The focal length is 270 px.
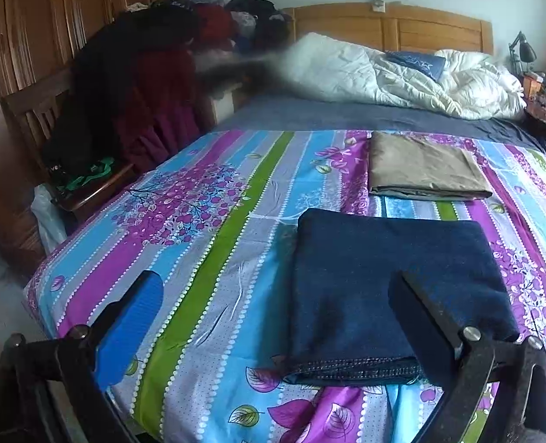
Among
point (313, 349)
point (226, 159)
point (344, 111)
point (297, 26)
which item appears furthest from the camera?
point (297, 26)

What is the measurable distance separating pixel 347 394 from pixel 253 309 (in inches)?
7.25

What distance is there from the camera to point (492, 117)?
0.910 meters

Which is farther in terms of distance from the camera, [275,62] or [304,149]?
[275,62]

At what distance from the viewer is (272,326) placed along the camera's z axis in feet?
1.171

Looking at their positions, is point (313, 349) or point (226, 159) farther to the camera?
point (226, 159)

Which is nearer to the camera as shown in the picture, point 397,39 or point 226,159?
point 226,159

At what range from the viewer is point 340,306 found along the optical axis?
1.096ft

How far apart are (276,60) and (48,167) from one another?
1.346 metres

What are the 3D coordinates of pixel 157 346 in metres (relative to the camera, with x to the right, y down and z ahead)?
(-0.165, 0.183, 0.331)

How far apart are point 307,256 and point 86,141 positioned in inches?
47.70

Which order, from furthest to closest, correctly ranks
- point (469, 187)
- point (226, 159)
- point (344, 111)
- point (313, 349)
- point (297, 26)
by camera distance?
point (297, 26) > point (344, 111) > point (226, 159) > point (469, 187) > point (313, 349)

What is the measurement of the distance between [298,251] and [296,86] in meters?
1.134

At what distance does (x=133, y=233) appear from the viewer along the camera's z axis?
1.781ft

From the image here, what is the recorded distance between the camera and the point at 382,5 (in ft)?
3.938

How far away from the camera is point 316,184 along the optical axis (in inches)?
25.05

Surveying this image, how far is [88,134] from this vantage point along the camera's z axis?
1025 mm

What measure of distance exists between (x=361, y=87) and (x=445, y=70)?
0.539m

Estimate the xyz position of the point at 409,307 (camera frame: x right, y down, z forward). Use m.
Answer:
(0.053, 0.035, 0.092)

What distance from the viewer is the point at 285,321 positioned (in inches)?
14.24

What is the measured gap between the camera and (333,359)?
0.871 ft

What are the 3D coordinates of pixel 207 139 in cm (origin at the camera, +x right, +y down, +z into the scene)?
(-25.2, -31.2, 97.4)

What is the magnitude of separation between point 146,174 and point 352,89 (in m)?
0.988
